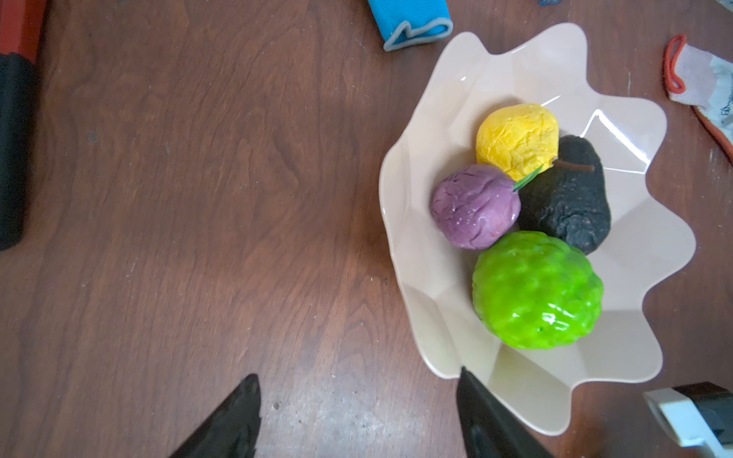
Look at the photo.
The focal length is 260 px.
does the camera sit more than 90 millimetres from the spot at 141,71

Yes

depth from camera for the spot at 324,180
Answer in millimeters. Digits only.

204

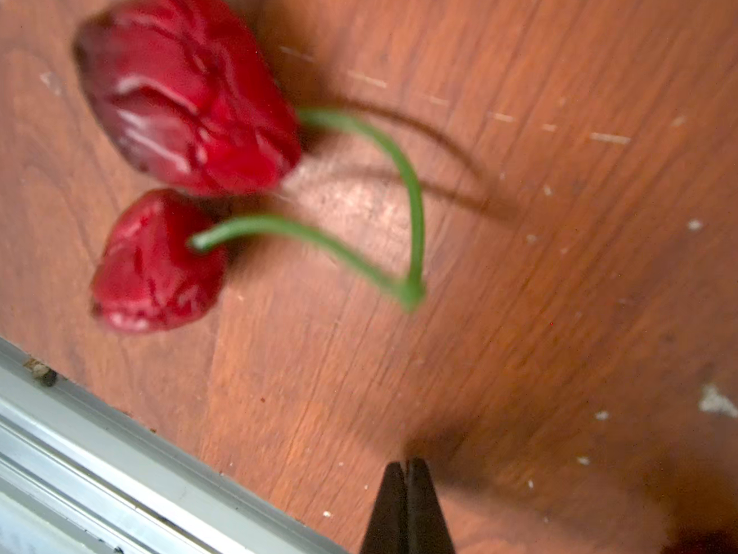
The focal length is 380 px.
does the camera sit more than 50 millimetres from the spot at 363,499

Yes

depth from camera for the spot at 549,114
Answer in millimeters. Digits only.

56

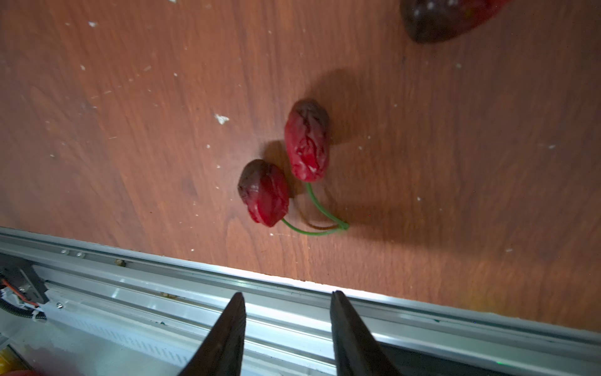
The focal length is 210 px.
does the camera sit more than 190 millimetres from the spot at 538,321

No

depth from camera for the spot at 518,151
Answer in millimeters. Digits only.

84

